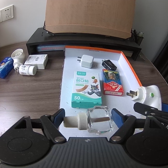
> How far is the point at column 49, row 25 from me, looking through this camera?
300 mm
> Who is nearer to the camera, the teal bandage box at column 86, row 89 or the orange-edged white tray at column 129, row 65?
the teal bandage box
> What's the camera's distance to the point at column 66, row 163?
37 mm
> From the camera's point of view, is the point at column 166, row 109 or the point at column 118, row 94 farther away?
the point at column 118, row 94
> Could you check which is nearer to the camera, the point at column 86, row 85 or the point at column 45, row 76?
the point at column 86, row 85
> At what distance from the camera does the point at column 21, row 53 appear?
269 mm
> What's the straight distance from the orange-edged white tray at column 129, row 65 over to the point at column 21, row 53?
374 mm
